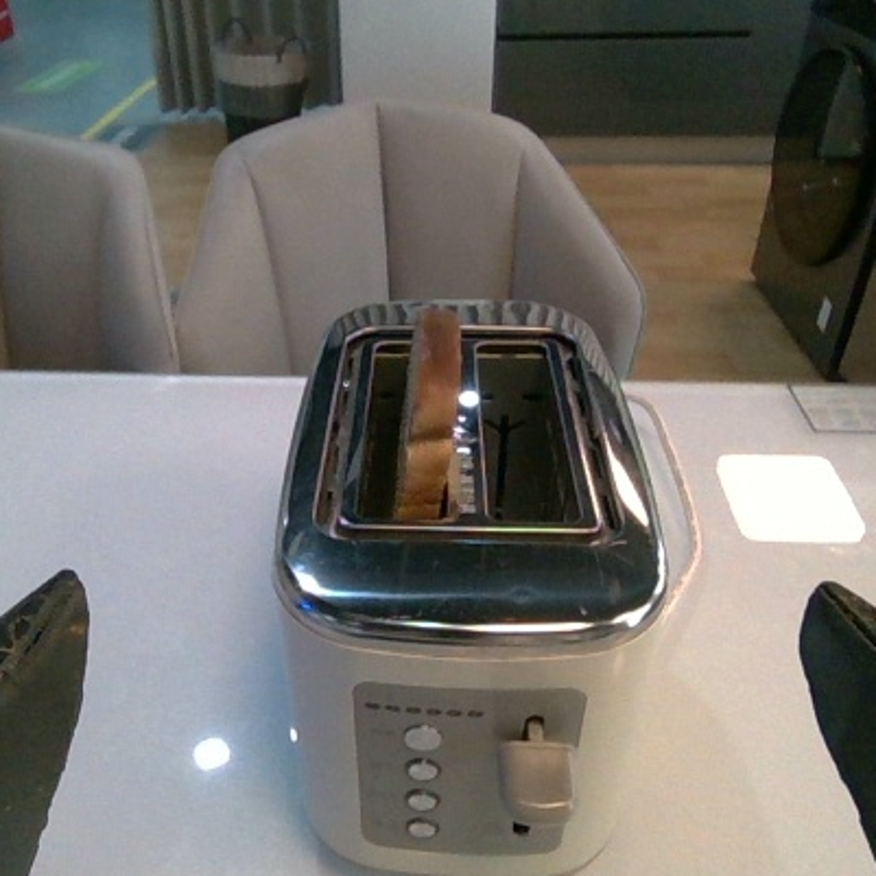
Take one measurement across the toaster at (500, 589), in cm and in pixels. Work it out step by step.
Physical span: about 14.2 cm
Opposite edges: (276, 589), (667, 589)
Apparent span = 667 - 276 = 391 px
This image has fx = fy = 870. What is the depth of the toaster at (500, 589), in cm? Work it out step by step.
Depth = focal length * physical span / apparent span = 870 * 14.2 / 391 = 31.6 cm
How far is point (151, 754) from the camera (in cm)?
47.0
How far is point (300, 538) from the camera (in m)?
0.334
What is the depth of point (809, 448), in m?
0.694
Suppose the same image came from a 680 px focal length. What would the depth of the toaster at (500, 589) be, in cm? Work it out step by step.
Depth = focal length * physical span / apparent span = 680 * 14.2 / 391 = 24.7 cm
